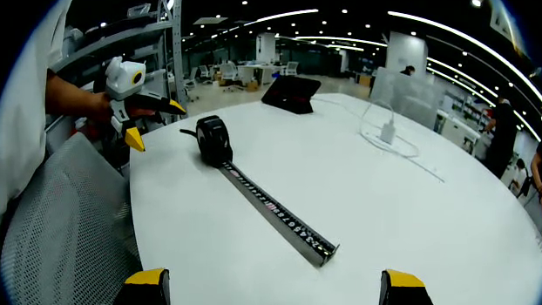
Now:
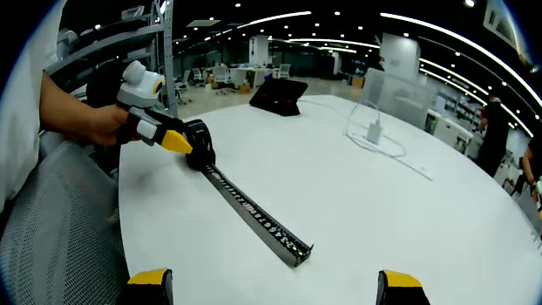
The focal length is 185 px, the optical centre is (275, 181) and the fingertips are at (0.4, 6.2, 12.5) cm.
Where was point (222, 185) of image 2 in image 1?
[241, 182]
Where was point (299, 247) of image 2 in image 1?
[325, 247]
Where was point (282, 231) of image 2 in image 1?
[307, 230]
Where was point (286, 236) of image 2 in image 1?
[311, 236]
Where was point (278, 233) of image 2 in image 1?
[303, 232]
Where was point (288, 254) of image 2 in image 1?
[314, 253]
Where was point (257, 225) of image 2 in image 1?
[280, 224]
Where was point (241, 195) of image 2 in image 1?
[262, 194]
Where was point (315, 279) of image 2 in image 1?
[339, 278]
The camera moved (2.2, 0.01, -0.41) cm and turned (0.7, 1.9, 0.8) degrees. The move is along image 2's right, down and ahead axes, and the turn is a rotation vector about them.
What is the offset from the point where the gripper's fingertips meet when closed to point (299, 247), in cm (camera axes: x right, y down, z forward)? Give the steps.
Match in image 1: (325, 247)
Lens distortion: too large to triangulate
Depth by eye ~ 19.3 cm
Right of the camera ~ 2.7 cm
Down from the camera ~ 7.3 cm
From the fingertips = (right, down, depth) - fingertips = (2.7, 7.3, 19.3) - (0.4, 6.2, 12.5) = (2.3, 1.1, 6.8) cm
Between the fingers? no
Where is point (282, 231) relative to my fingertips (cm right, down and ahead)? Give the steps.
Match in image 1: (307, 230)
Lens distortion: small
With the camera's turn undone = (307, 230) rotated by (-0.7, -1.9, -0.8) degrees = (302, 232)
Disparity in x = 302 - 282 = 20 px
Pixels from centre = 302 - 275 = 27 px
Depth = (focal length * move right - pixels from centre * move ahead) / disparity = (185 * 2.2 - 27 * (-0.41)) / 20 = (407 - (-11.07)) / 20 = 418.07 / 20 = 20.9 cm
Right of the camera ~ 0.9 cm
Down from the camera ~ 5.8 cm
From the fingertips = (right, down, depth) - fingertips = (0.9, 5.8, 20.9) - (0.4, 6.2, 12.5) = (0.5, -0.4, 8.4) cm
Between the fingers? no
